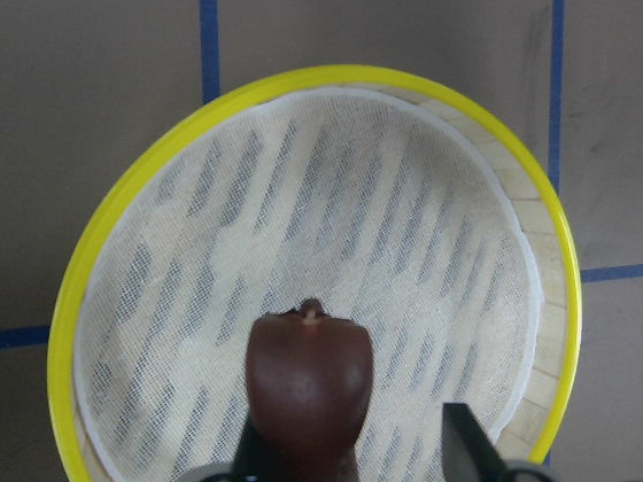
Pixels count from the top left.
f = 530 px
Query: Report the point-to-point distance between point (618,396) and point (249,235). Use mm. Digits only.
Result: 360
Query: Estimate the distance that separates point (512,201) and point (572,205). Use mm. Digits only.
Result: 166
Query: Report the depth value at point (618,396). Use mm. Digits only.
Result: 427
